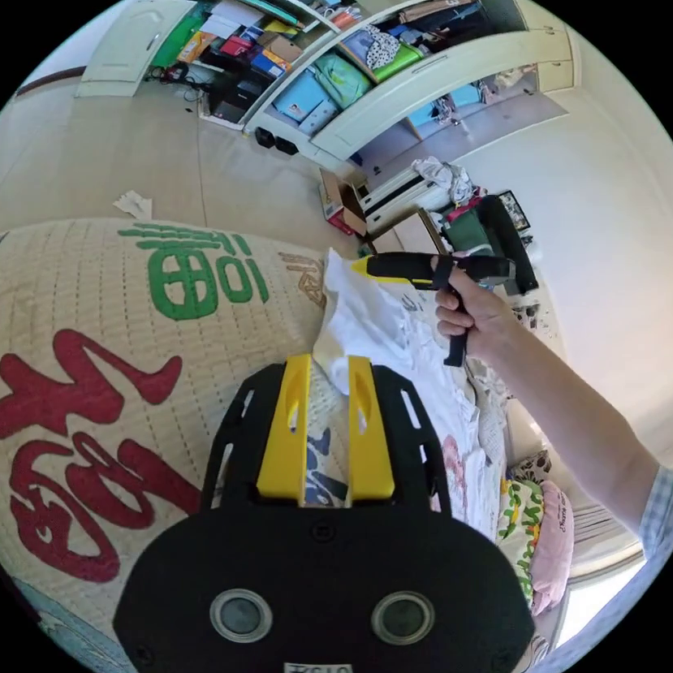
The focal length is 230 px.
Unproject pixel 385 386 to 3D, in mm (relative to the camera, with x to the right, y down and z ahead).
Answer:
(22, 22, 98)

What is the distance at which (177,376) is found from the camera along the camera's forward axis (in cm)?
10.1

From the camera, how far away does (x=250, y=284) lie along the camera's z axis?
165 millimetres

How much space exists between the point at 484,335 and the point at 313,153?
1944 millimetres

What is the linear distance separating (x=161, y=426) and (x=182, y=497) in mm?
37

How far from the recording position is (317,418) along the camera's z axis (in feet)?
0.556

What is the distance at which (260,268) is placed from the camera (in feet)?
0.600

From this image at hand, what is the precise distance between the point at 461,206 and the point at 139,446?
1.731 metres

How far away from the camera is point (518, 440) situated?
1358 millimetres

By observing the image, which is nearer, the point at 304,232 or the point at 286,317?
the point at 286,317

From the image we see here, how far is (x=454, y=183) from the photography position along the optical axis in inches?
43.86

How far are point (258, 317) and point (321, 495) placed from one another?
138 mm

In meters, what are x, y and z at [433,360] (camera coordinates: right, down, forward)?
(0.193, 0.045, 0.430)

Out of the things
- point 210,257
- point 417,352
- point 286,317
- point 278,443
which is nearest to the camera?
point 278,443

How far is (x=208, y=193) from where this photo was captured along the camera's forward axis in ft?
2.366

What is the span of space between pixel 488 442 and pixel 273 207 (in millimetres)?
1329

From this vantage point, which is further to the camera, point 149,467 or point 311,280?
point 311,280

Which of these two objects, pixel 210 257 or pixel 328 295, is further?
pixel 328 295

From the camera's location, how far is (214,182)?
0.764 metres

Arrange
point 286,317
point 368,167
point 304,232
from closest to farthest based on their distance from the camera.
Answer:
point 286,317 → point 304,232 → point 368,167

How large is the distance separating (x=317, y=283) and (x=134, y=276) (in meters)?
0.173

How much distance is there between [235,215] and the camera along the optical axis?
2.629ft

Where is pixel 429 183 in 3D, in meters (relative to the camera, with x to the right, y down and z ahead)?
(0.580, -0.962, 1.182)
